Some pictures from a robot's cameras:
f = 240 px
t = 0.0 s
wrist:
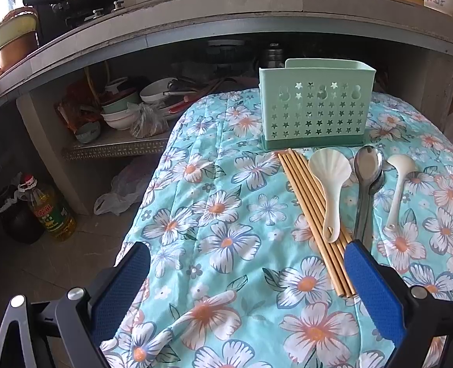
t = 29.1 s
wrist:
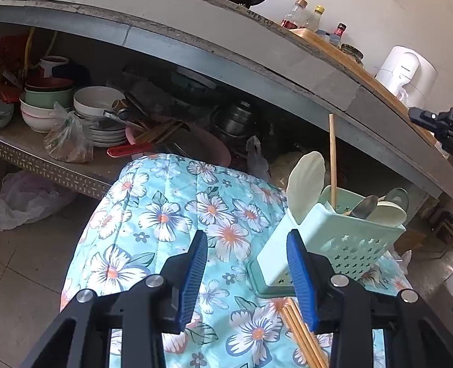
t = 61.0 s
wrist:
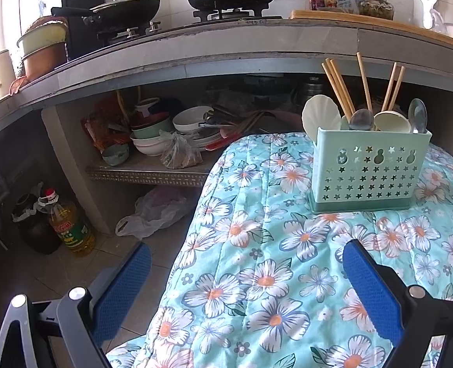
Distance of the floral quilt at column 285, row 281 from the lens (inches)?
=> It's roughly 10.5 inches from the lens.
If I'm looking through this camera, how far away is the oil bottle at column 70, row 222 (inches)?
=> Roughly 34.6 inches from the viewpoint.
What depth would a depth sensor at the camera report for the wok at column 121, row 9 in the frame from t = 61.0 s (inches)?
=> Depth: 22.3 inches.
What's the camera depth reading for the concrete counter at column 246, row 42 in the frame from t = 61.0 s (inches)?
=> Approximately 15.9 inches.
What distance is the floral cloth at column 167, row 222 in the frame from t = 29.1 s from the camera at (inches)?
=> It's about 11.5 inches away.
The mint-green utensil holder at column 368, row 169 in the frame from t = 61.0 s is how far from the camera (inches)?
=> That's 11.9 inches.
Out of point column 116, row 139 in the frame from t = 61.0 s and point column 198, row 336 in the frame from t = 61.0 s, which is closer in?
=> point column 198, row 336 in the frame from t = 61.0 s
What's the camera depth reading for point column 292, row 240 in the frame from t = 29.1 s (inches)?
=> Close to 4.4 inches.
